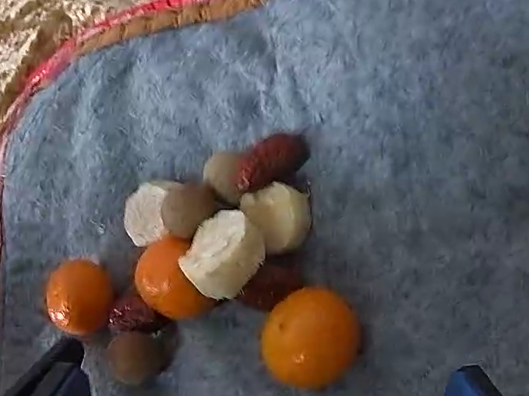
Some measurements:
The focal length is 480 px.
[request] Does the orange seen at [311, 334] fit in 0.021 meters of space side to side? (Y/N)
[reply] N
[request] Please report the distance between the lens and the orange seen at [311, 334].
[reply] It's roughly 0.151 meters from the lens.
